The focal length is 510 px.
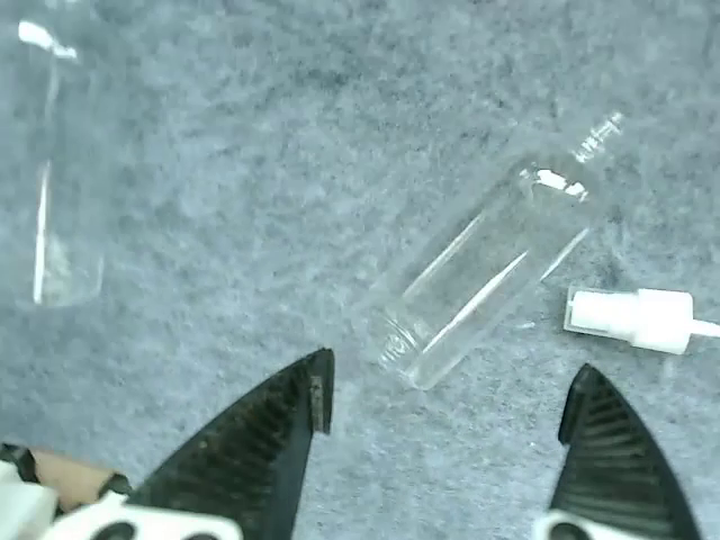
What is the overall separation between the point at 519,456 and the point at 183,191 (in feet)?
0.597

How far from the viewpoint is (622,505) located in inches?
3.17

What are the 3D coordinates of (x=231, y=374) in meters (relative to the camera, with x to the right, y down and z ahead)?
(-0.063, 0.046, 0.223)

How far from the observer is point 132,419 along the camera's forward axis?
0.768ft

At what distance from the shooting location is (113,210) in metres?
0.201

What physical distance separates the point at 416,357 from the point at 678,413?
0.374 feet

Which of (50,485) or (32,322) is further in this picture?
(50,485)

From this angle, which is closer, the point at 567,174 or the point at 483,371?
the point at 567,174

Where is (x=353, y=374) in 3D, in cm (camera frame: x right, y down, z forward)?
(-0.9, 4.5, 22.0)

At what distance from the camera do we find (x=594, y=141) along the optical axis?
0.601ft

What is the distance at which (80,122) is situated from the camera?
0.190 m

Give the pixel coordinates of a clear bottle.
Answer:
(484, 271)

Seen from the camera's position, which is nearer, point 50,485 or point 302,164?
point 302,164

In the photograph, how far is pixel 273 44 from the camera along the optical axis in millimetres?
178

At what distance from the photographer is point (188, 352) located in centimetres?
22.1

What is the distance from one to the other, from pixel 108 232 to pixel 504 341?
0.167m

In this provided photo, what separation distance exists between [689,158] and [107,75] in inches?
8.35

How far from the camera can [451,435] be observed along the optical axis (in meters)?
0.227
